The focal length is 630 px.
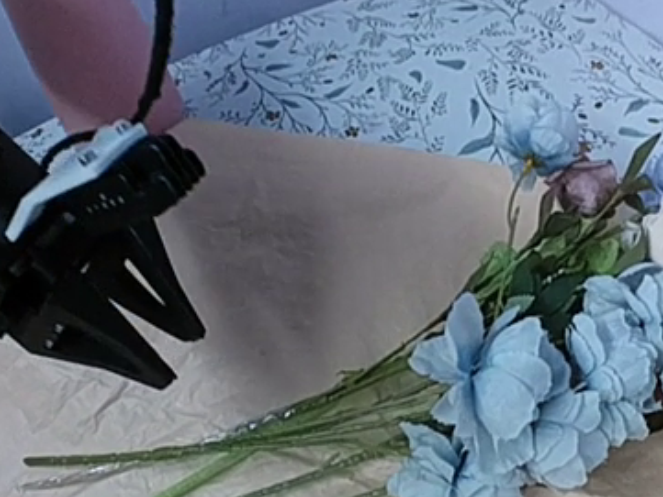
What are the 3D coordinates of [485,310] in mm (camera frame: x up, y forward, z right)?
(-35, 342, 86)

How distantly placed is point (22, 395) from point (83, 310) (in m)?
0.192

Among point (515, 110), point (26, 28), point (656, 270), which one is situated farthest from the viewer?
point (26, 28)

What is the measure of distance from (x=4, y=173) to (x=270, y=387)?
0.689 ft

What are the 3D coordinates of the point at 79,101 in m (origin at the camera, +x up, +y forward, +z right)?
(0.137, 0.534, -0.230)

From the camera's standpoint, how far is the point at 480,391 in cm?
26.4

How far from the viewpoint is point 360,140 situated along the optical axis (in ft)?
1.732

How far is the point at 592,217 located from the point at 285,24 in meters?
0.482

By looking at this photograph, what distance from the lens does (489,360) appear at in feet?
0.879

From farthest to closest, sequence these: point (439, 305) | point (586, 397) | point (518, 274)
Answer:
1. point (439, 305)
2. point (518, 274)
3. point (586, 397)

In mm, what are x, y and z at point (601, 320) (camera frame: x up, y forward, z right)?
(-34, 283, 131)

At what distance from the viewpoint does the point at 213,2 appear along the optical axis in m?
0.751

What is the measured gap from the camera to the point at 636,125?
0.485 m

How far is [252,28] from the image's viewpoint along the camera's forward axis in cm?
79.6

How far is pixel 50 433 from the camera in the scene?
1.315 feet

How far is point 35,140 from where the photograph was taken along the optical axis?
688mm

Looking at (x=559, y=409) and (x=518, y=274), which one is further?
(x=518, y=274)

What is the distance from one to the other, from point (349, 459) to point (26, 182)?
227 mm

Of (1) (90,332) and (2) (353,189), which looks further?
(2) (353,189)

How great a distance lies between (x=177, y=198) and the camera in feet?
0.790

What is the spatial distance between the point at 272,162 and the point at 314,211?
0.224ft

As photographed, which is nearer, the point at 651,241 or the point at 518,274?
the point at 651,241

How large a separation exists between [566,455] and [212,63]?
592 millimetres
